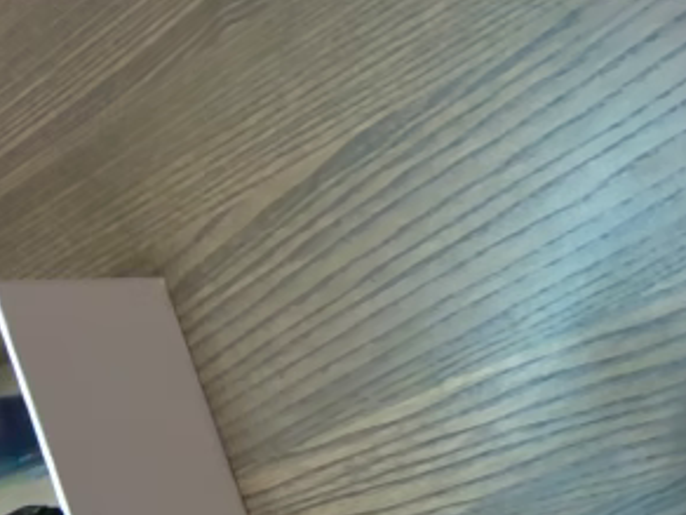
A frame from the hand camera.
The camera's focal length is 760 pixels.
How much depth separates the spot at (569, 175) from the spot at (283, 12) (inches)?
2.4
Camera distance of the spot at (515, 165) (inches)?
12.7
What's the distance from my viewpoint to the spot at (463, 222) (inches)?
13.1
